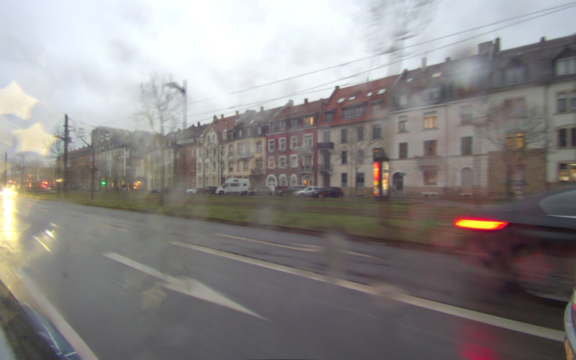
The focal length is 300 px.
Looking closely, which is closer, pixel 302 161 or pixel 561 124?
pixel 561 124

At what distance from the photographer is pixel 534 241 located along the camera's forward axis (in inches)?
141

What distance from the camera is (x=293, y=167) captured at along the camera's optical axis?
52.5 m

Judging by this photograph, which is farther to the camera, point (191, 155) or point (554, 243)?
point (191, 155)

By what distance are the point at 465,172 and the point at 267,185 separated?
32.6 meters

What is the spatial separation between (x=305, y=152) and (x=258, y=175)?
13141 mm

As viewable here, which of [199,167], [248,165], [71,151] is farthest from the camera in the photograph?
[199,167]

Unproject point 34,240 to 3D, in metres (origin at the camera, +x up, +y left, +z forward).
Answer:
(-1.70, 7.07, 8.48)

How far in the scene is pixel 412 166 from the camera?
127ft

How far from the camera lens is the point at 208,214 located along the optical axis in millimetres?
13113

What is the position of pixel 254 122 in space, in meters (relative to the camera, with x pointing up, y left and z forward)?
(11.86, 6.17, 64.18)

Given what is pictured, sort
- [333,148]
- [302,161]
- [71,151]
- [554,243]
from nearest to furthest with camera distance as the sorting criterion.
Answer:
1. [554,243]
2. [71,151]
3. [333,148]
4. [302,161]

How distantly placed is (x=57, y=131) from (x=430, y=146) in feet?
157

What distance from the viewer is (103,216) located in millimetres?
15266

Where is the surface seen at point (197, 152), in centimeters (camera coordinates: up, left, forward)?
(616, 2086, 7267)

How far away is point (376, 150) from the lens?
42302mm

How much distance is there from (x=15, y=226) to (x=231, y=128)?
58.1 m

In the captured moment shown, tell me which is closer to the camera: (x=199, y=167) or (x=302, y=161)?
(x=302, y=161)

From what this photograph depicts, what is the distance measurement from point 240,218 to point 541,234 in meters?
8.81

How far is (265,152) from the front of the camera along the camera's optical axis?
57011mm

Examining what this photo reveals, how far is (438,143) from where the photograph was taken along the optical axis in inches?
1447

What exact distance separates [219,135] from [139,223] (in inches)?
2299

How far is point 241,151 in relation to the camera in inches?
2410
